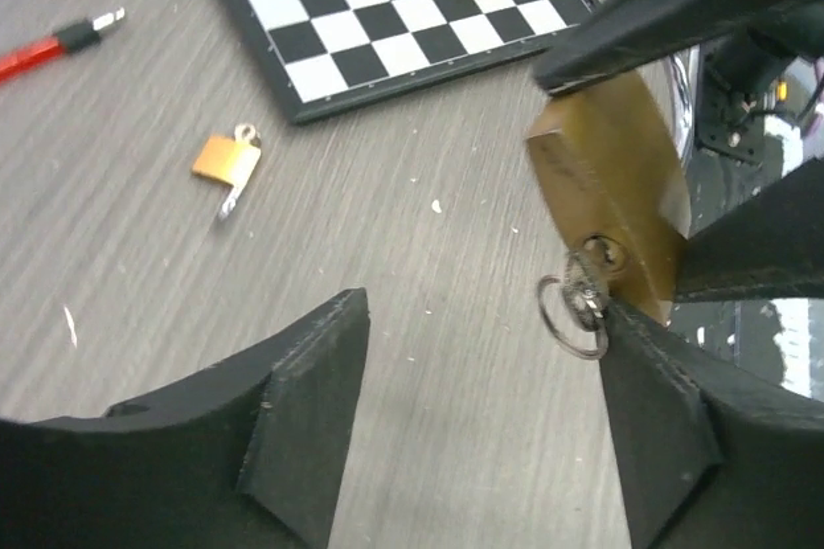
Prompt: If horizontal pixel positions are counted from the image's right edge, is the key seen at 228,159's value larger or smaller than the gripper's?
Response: larger

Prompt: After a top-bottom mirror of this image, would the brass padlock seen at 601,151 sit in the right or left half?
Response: right

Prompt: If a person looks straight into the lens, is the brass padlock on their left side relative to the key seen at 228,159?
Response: yes

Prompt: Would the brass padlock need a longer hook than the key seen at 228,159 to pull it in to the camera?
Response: no

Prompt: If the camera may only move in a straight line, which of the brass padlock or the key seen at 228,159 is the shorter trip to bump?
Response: the brass padlock

